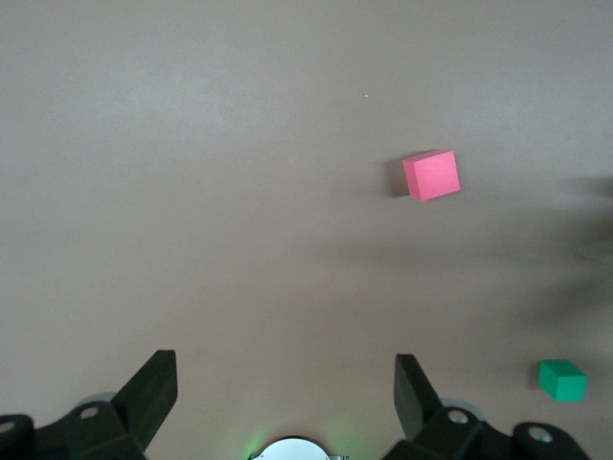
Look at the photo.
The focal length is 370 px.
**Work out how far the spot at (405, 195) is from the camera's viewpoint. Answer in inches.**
23.8

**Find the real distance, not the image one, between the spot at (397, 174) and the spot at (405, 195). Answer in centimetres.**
3.6

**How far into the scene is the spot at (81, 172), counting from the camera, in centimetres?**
59.1

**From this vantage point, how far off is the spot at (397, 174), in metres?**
0.597

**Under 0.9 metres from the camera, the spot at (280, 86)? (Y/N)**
Y

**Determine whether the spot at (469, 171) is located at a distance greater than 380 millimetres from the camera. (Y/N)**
Y

